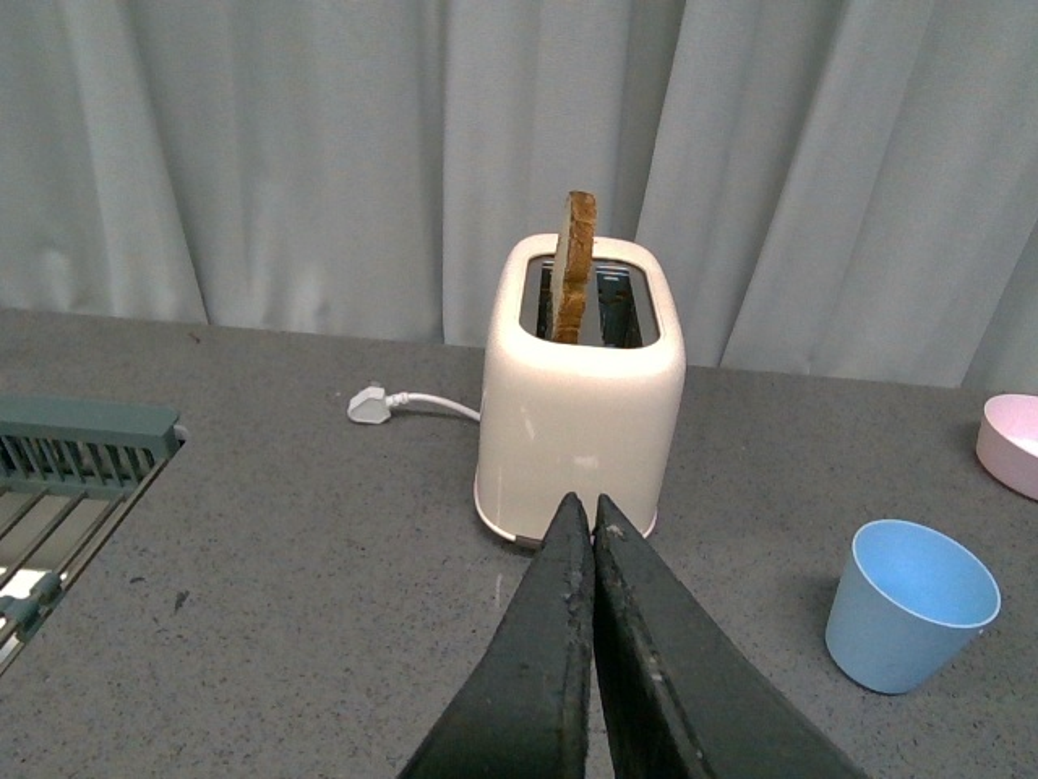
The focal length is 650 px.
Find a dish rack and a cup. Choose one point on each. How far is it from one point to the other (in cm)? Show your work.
Dish rack: pixel (81, 461), depth: about 59.1 cm
Cup: pixel (905, 641), depth: about 35.4 cm
Difference across the image: about 62.1 cm
Depth difference = 59.1 - 35.4 = 23.7 cm
Distance = sqrt(difference across the image^2 + depth difference^2) = sqrt(62.1^2 + 23.7^2) = 66.5 cm
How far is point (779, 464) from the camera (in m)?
0.579
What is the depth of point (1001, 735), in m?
0.378
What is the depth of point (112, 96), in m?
0.600
